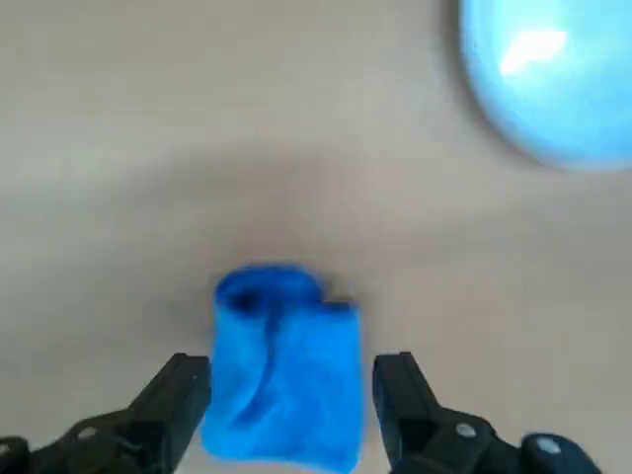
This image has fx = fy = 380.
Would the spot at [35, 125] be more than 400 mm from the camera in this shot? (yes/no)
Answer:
no
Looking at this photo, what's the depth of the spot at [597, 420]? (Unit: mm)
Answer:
326 mm
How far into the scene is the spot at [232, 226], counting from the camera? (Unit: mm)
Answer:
276 mm
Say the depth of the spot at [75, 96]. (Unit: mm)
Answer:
252 mm
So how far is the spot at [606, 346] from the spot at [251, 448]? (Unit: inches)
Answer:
11.6 in
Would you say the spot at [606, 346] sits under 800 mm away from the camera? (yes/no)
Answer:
yes
